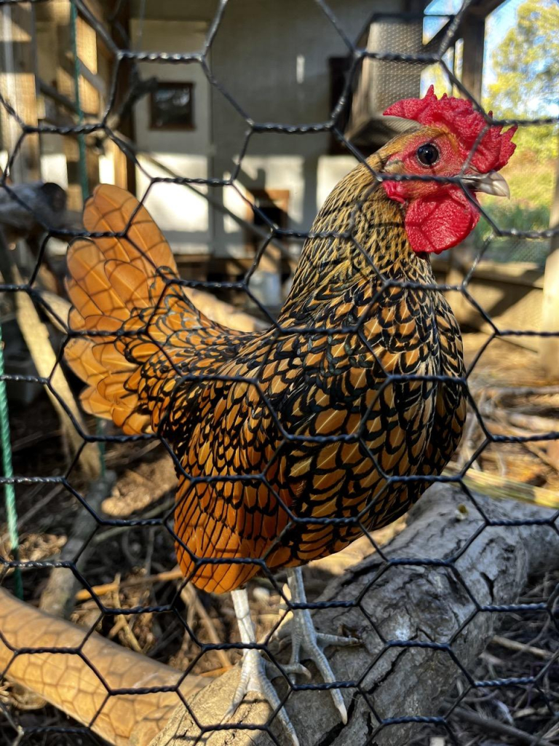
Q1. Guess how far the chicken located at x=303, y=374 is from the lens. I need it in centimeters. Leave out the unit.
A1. 33.9

